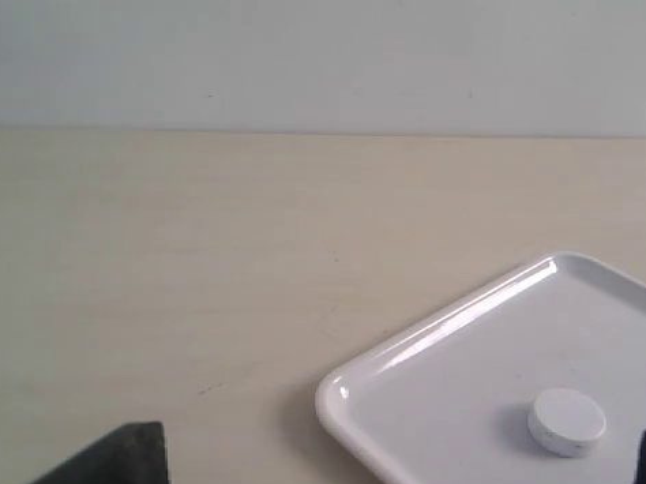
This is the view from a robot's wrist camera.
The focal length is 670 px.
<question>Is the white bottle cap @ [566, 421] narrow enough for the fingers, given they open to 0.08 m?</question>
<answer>yes</answer>
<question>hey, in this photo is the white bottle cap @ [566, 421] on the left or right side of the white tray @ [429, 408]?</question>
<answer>right</answer>
